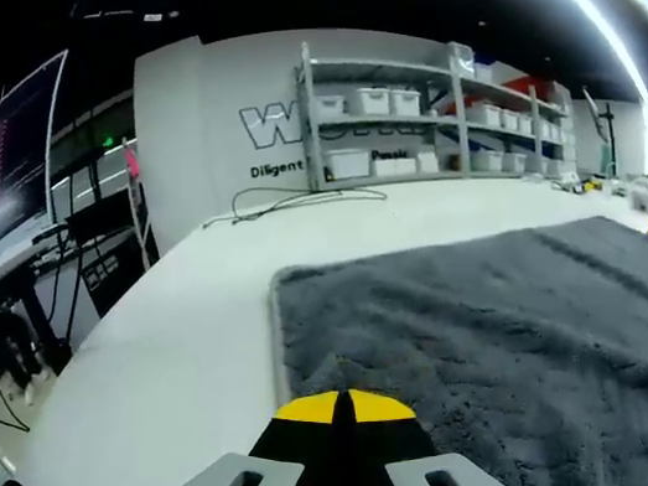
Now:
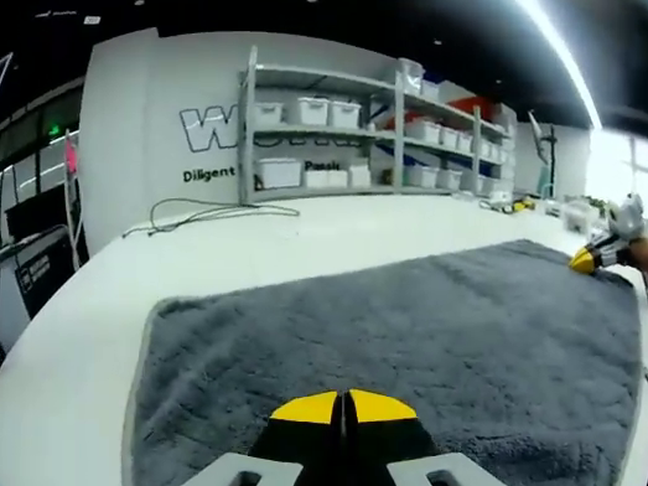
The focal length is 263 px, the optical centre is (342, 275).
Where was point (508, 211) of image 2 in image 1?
[578, 191]
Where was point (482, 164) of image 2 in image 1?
[544, 145]
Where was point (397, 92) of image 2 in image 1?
[453, 77]
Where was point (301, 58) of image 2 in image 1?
[352, 51]
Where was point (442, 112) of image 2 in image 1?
[499, 94]
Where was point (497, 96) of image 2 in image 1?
[549, 73]
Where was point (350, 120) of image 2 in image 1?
[411, 108]
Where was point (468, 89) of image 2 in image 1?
[520, 69]
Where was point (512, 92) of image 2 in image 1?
[562, 69]
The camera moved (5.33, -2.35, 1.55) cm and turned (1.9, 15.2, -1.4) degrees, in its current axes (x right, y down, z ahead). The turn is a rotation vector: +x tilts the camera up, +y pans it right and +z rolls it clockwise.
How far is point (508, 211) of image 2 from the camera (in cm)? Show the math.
In image 1: (578, 191)
Lens distortion: too large to triangulate
Depth by eye ~ 97.2 cm
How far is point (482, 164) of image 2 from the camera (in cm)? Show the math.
In image 1: (544, 145)
Lens distortion: too large to triangulate
Depth by eye ~ 377.3 cm
